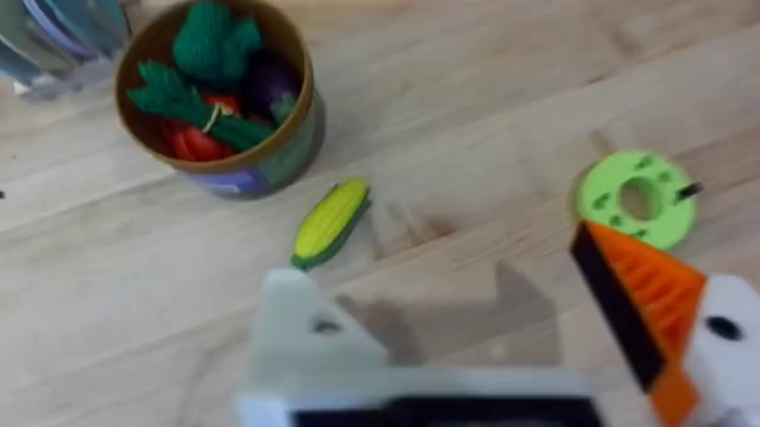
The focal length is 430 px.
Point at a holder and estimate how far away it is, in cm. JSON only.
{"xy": [74, 36], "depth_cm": 37.4}
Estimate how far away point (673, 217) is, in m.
0.350
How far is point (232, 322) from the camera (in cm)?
35.9
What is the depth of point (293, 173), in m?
0.371
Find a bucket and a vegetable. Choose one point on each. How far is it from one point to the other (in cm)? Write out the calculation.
Bucket: pixel (226, 96), depth ~ 34.6 cm
Vegetable: pixel (333, 220), depth ~ 34.7 cm
Difference across the image ~ 13.0 cm
Depth difference = 34.7 - 34.6 = 0.1 cm
Total distance = sqrt(difference across the image**2 + depth difference**2) = sqrt(13.0**2 + 0.1**2) = 13.0 cm
